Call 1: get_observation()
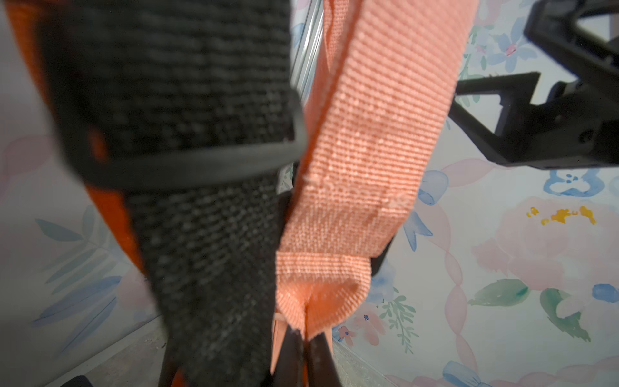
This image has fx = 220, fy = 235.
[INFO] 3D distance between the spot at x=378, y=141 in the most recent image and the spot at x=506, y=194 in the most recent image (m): 0.442
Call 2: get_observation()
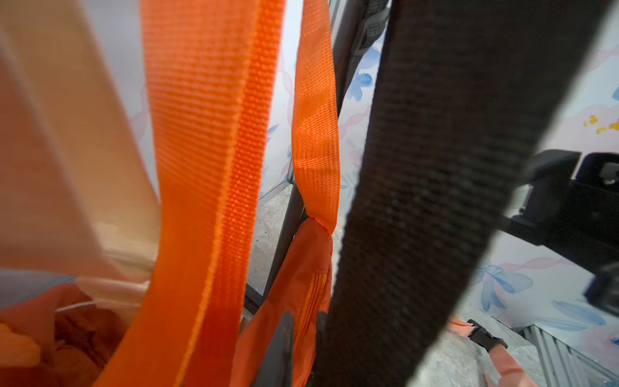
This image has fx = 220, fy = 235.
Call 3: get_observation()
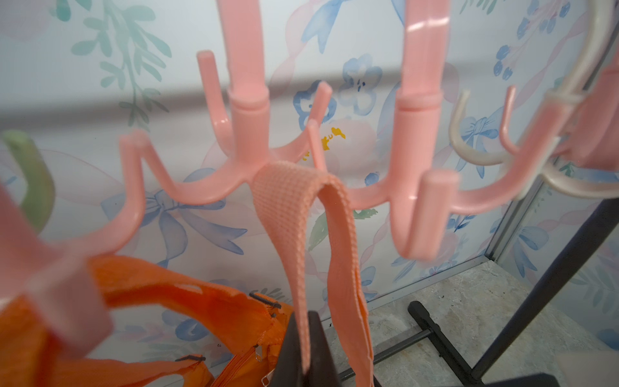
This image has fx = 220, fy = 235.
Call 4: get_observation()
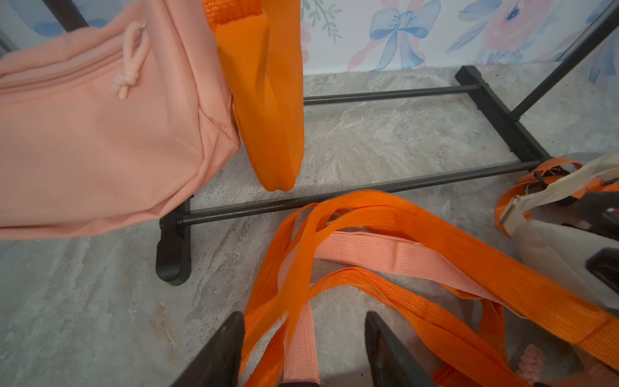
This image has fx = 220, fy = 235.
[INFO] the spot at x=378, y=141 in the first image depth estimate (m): 0.061
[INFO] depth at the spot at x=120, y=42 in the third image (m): 0.202
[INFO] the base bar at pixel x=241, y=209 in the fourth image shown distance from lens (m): 0.283
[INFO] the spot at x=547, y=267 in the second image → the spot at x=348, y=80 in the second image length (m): 0.624
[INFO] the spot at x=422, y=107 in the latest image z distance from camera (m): 0.424
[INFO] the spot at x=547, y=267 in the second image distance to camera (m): 0.472
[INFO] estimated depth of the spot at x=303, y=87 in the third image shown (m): 0.279
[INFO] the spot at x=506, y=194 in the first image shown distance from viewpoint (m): 0.366
